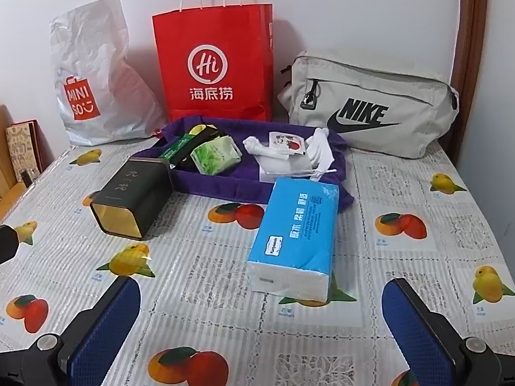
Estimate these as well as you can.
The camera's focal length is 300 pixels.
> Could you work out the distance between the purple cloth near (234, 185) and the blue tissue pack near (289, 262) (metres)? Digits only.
0.188
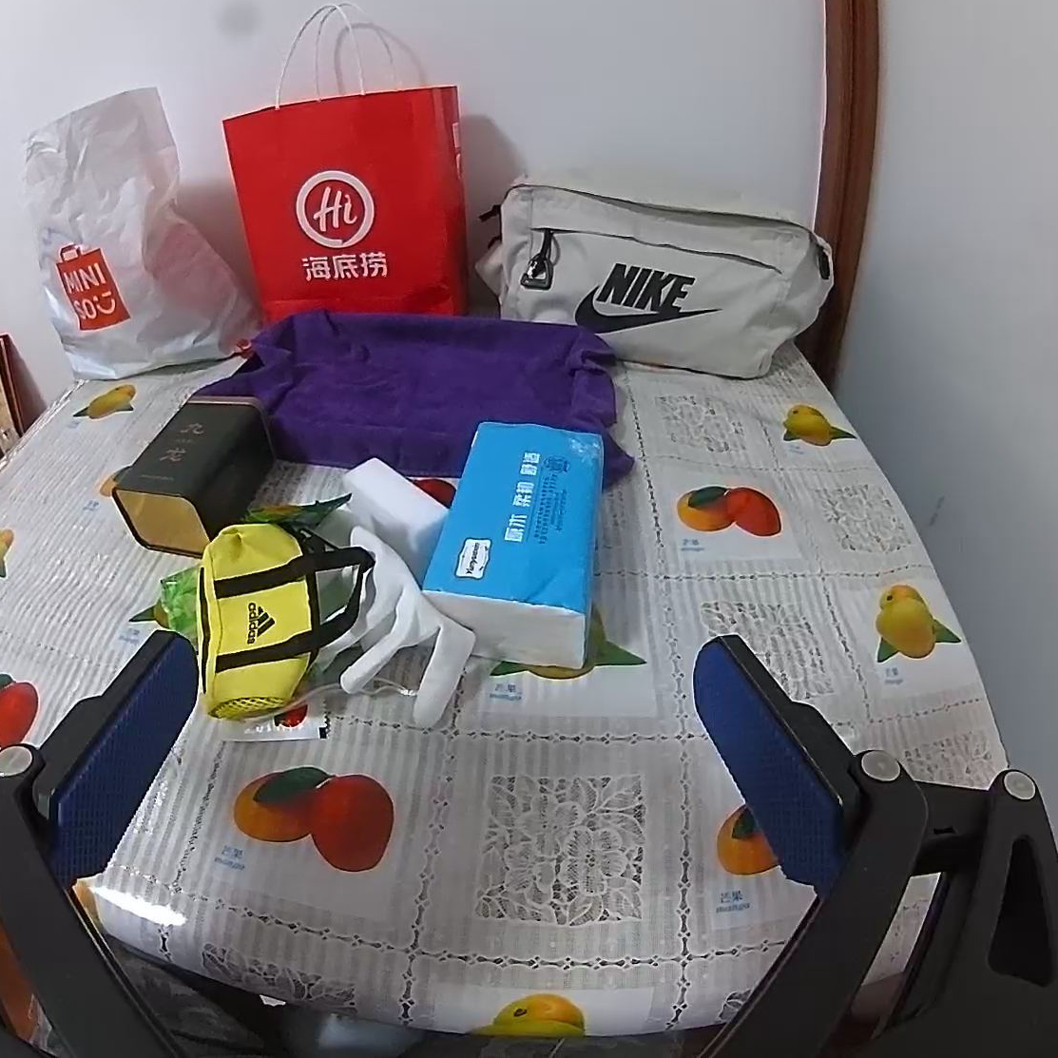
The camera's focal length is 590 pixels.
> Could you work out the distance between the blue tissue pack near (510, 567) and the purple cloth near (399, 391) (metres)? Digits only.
0.289
